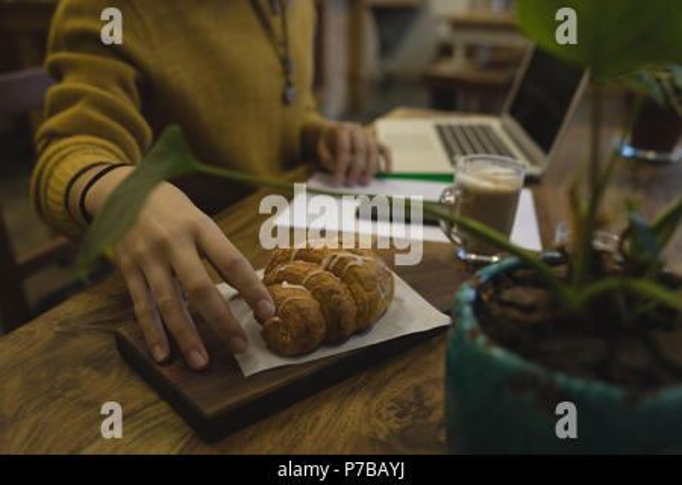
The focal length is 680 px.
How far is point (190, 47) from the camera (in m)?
0.78
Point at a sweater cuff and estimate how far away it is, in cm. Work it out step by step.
Position in the image: (62, 179)
Edge pixels: (46, 222), (84, 144)
Span in the image = sqrt((84 - 46)^2 + (222 - 144)^2) = 87 px
Actual span: about 8.1 cm
Distance = focal length * actual span / span in the image = 680 * 8.1 / 87 = 63.3 cm
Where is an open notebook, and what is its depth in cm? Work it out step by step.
Position in the image: (390, 228)
Edge pixels: (281, 212), (535, 219)
Span in the image = sqrt((535 - 281)^2 + (219 - 212)^2) = 254 px
Actual span: about 27.2 cm
Distance = focal length * actual span / span in the image = 680 * 27.2 / 254 = 72.8 cm
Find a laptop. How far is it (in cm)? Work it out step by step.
Position in the image: (494, 134)
Edge pixels: (393, 159), (584, 88)
Span in the image = sqrt((584 - 393)^2 + (159 - 88)^2) = 204 px
Actual span: about 28.5 cm
Distance = focal length * actual span / span in the image = 680 * 28.5 / 204 = 95.0 cm
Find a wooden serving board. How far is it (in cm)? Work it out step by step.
Position in the image: (290, 382)
Edge pixels: (168, 400), (466, 276)
Span in the image = sqrt((466 - 168)^2 + (400 - 276)^2) = 323 px
Actual span: about 22.6 cm
Distance = focal length * actual span / span in the image = 680 * 22.6 / 323 = 47.6 cm
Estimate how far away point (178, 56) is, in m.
0.77
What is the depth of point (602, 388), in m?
0.36
